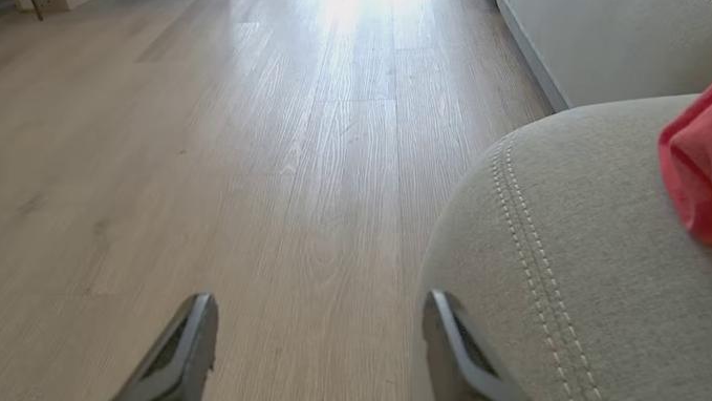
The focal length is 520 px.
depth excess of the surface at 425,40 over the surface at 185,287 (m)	0.73
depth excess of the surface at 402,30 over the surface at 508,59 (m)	0.21
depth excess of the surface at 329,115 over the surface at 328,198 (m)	0.25
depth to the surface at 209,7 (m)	1.87
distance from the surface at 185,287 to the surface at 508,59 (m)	0.96
